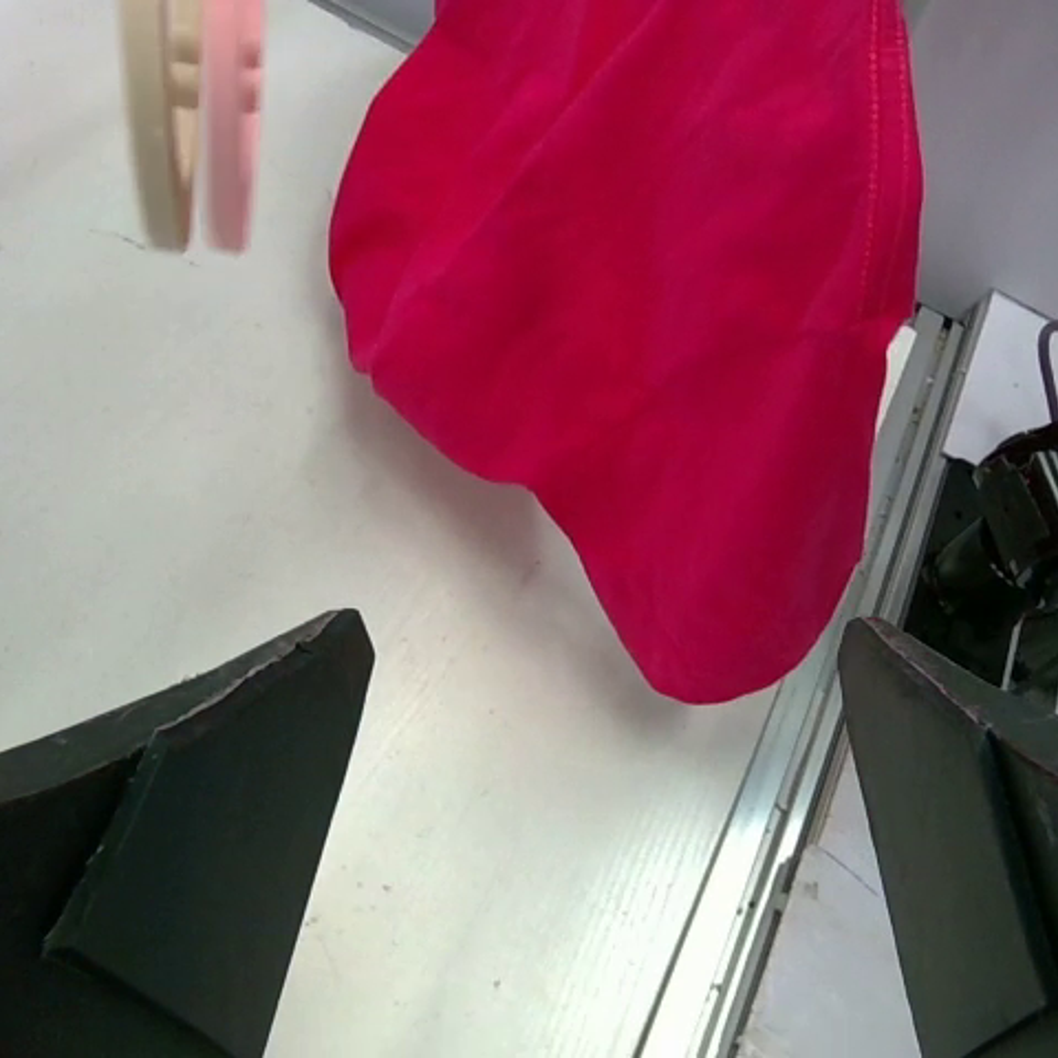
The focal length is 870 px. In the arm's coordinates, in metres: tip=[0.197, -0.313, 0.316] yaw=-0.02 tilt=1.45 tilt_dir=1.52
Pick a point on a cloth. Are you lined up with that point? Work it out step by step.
Cloth: at (627, 221)
Spot straight below the gripper: (446, 909)
Error right in the image ~ 0.024 m
Error up in the image ~ 0.224 m
Image right, in the arm's axes = (cos(yaw), sin(yaw)) = (cos(-0.02), sin(-0.02)) = (1.000, -0.020)
Image up, in the arm's axes = (-sin(yaw), cos(yaw)) = (0.020, 1.000)
Move = error right * image right + error up * image up = 0.024 * (1.000, -0.020) + 0.224 * (0.020, 1.000) = (0.028, 0.224) m
Target = tip + move = (0.197, -0.313) + (0.028, 0.224) = (0.225, -0.089) m
Distance to move = sqrt(0.028**2 + 0.224**2) = 0.226 m
Lined up (within 0.02 m)? 0.226 >= 0.02, so no
